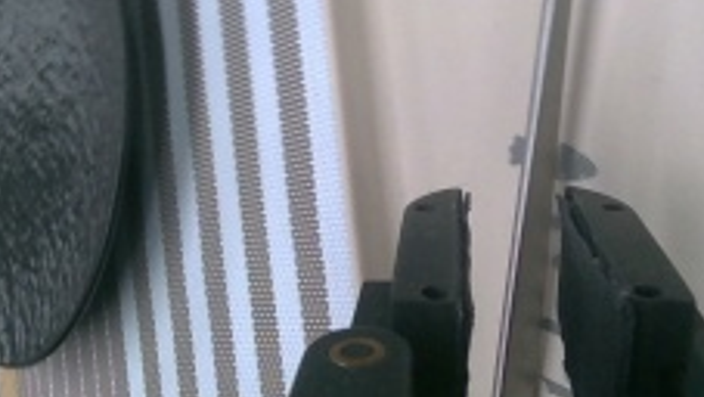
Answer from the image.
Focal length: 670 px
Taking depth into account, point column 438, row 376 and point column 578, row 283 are 2.5 cm apart.
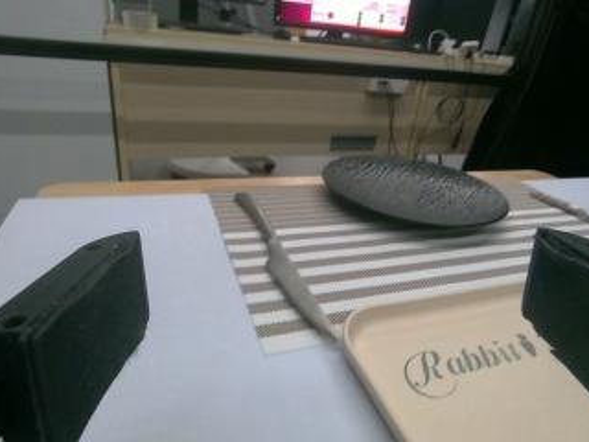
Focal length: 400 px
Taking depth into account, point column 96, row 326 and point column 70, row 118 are 136.3 cm apart.
